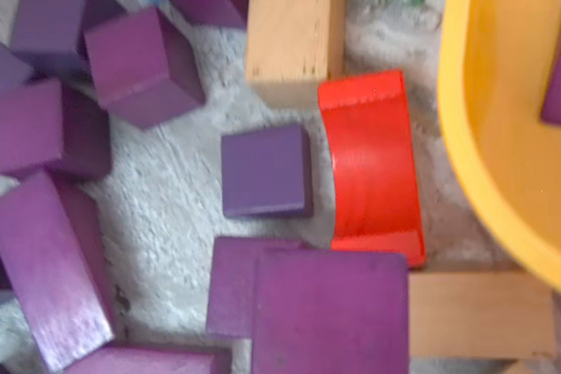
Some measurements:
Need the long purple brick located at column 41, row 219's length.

6.4 cm.

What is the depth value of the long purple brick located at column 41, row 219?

17.5 cm.

